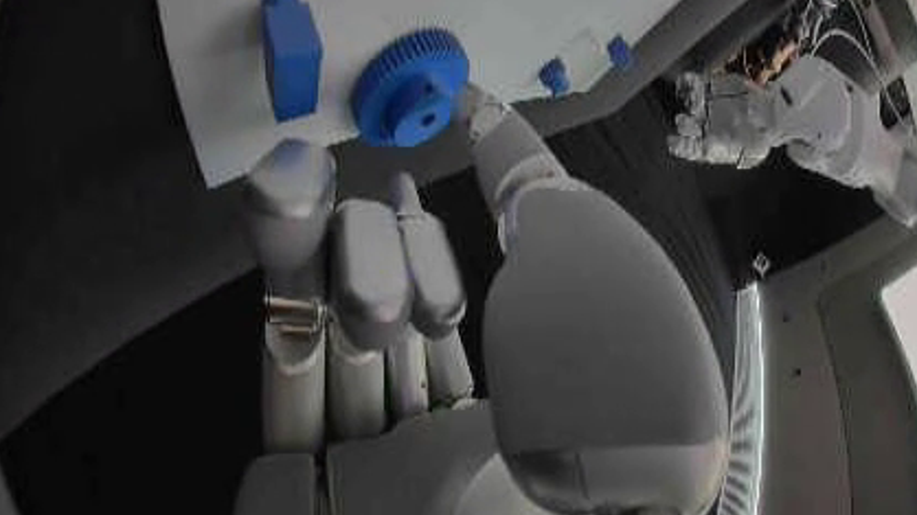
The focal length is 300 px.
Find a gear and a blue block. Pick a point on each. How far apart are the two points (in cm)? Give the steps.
Gear: at (413, 84), depth ≈ 12.8 cm
Blue block: at (288, 49), depth ≈ 5.8 cm
Gap across the image ≈ 2.5 cm
Depth gap = 12.8 − 5.8 = 7.0 cm
Distance = √(gap across the image² + depth gap²) = √(2.5² + 7.0²) = 7.4 cm
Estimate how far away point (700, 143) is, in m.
0.275
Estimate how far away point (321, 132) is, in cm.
13.7
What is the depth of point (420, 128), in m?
0.148
